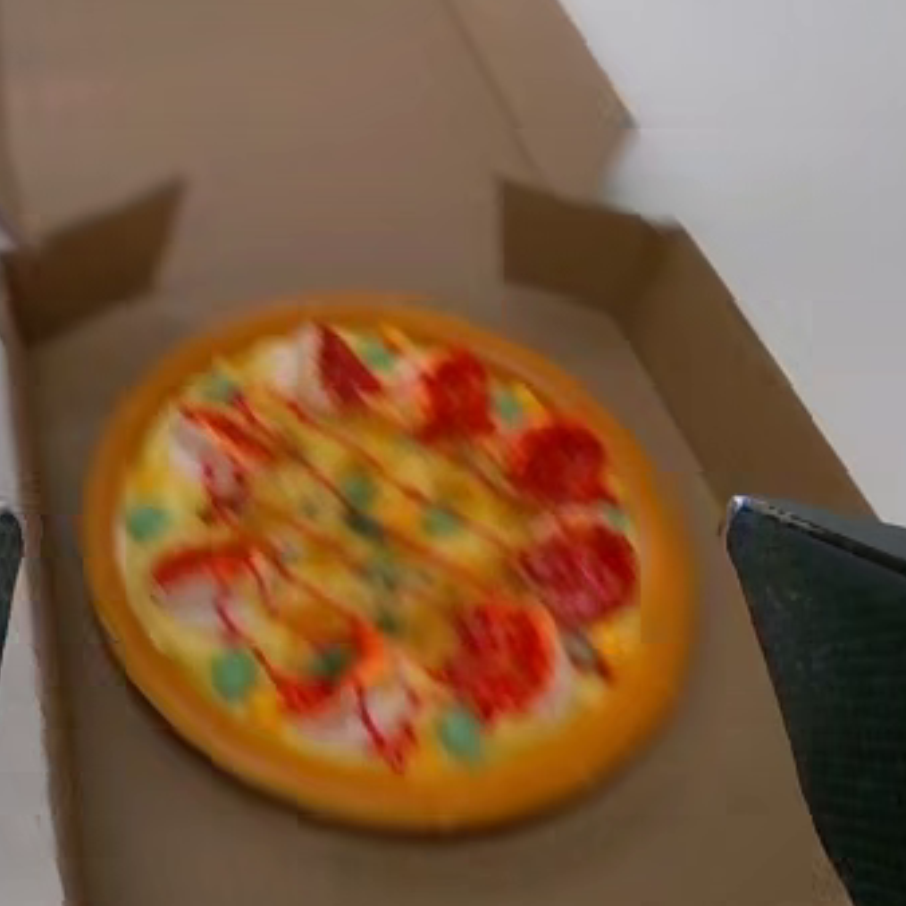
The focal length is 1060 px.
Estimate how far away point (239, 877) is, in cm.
24.1
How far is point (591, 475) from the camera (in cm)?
28.7
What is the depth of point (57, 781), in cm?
21.9
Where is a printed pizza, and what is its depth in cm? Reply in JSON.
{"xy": [384, 542], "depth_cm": 26.7}
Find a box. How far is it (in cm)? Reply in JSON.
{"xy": [121, 92], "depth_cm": 40.6}
